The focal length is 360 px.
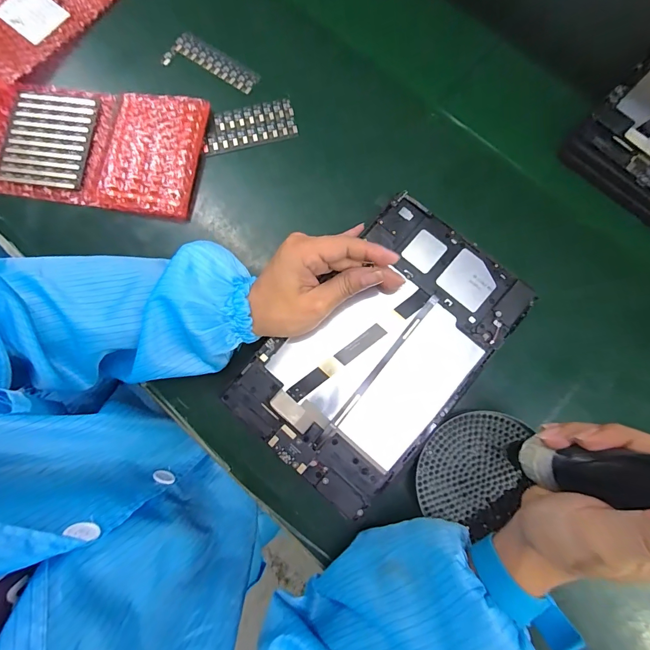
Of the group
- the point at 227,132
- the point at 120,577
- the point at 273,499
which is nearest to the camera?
the point at 120,577

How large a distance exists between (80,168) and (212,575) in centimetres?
39.7

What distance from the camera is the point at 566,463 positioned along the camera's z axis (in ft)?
0.72

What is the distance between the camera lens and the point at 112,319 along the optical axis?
0.27 m

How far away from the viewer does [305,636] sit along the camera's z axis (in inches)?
10.32

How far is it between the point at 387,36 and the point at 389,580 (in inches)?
19.57

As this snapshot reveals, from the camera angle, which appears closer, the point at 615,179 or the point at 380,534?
the point at 380,534

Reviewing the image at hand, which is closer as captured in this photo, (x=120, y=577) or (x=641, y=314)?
(x=120, y=577)

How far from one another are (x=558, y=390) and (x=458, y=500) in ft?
0.42

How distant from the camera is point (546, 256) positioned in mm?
338

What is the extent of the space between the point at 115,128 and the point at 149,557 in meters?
0.38

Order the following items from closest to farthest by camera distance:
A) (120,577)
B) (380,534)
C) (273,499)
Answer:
(120,577)
(380,534)
(273,499)

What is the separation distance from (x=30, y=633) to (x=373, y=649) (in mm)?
204

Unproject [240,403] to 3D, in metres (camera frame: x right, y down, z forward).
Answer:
(-0.070, 0.065, 0.299)

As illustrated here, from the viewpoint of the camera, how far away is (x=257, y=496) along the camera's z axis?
0.31 m

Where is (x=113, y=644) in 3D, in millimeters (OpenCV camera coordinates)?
(-120, 181, 204)

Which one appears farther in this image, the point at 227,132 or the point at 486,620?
the point at 227,132

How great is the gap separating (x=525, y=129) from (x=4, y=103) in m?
0.52

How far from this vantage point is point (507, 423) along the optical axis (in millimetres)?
306

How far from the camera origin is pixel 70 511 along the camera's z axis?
23.3 cm

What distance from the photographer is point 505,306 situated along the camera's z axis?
302mm

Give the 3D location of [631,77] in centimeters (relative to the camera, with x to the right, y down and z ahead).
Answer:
(28.5, -23.0, 33.6)

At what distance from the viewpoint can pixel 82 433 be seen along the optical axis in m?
0.27
